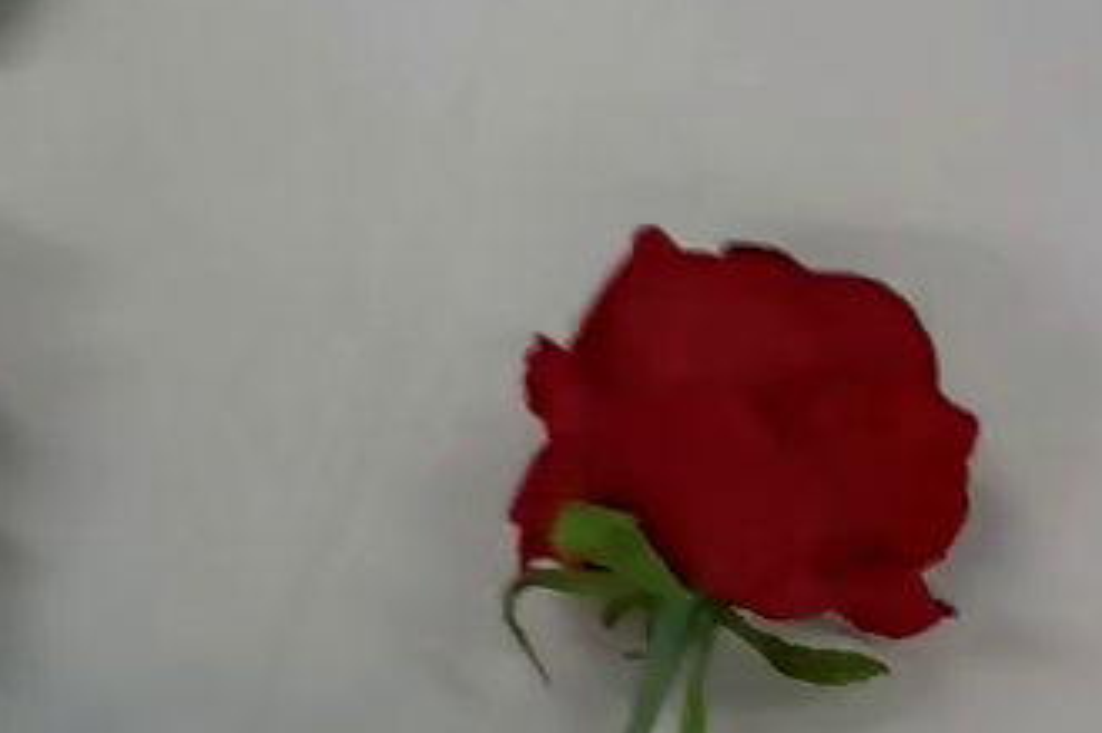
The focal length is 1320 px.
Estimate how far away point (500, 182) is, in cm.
30.2
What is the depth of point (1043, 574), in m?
0.26
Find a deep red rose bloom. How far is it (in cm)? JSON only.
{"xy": [758, 430], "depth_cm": 20.8}
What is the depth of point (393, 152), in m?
0.31
